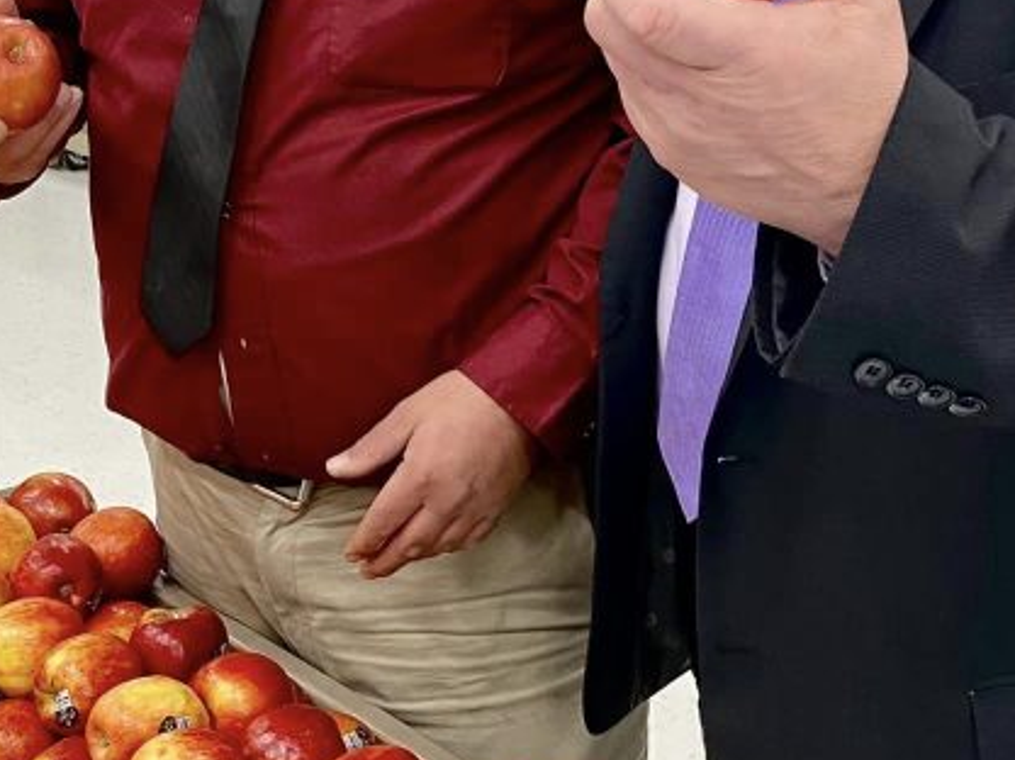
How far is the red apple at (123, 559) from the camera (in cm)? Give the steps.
Opposite edges: (71, 537), (161, 537)
Physical size: about 9.2 cm
Size in the image = 161 - 71 = 90 px
Focal length: about 1820 px
Distance from the camera = focal length * physical size / size in the image = 1820 * 9.2 / 90 = 186.0 cm
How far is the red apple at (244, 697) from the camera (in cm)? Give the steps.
Opposite edges: (209, 720), (285, 672)
Physical size: about 7.7 cm
Size in the image = sqrt((285 - 209)^2 + (720 - 672)^2) = 90 px
Distance from the camera = focal length * physical size / size in the image = 1820 * 7.7 / 90 = 155.7 cm
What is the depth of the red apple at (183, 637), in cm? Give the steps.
Opposite edges: (129, 642), (226, 642)
Physical size: about 8.9 cm
Size in the image = 226 - 129 = 97 px
Distance from the camera = focal length * physical size / size in the image = 1820 * 8.9 / 97 = 167.0 cm
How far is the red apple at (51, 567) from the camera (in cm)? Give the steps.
Opposite edges: (11, 576), (101, 576)
Physical size: about 8.7 cm
Size in the image = 101 - 11 = 90 px
Distance from the camera = focal length * physical size / size in the image = 1820 * 8.7 / 90 = 175.9 cm
